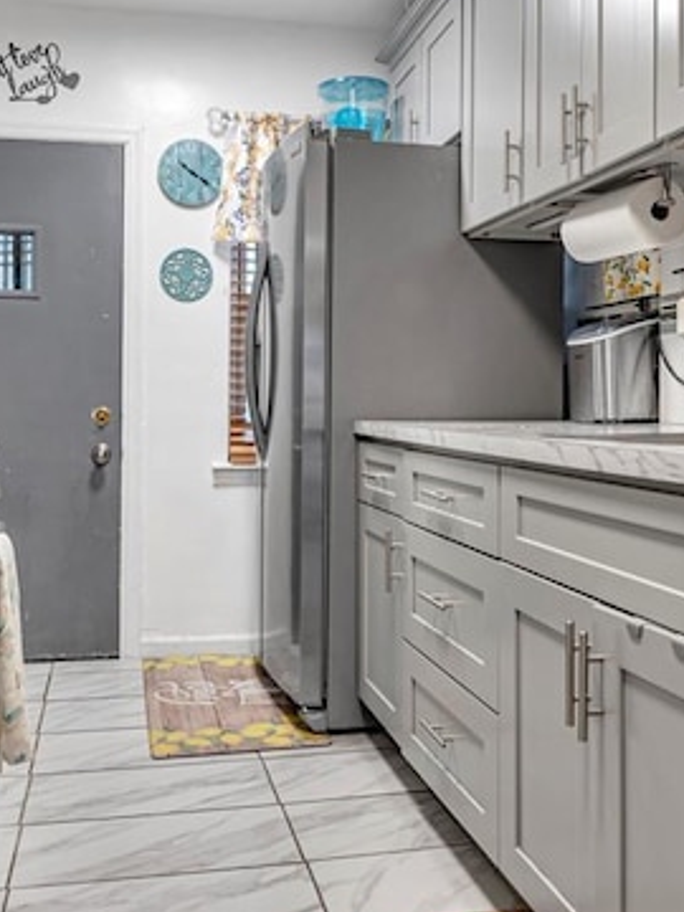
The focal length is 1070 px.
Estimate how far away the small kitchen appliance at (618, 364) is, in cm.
274.2
